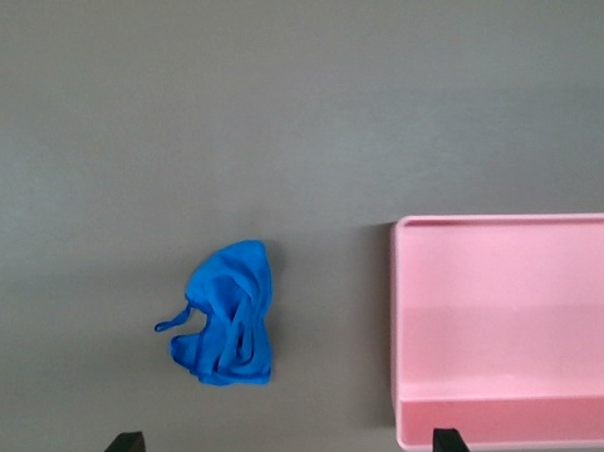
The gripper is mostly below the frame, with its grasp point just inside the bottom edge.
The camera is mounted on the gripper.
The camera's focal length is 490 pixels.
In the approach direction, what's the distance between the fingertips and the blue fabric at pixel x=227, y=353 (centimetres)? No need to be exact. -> 36
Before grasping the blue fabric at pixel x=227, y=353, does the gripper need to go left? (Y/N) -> Y
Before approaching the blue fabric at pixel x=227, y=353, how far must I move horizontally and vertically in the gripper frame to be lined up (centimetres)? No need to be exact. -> 9 left and 8 down
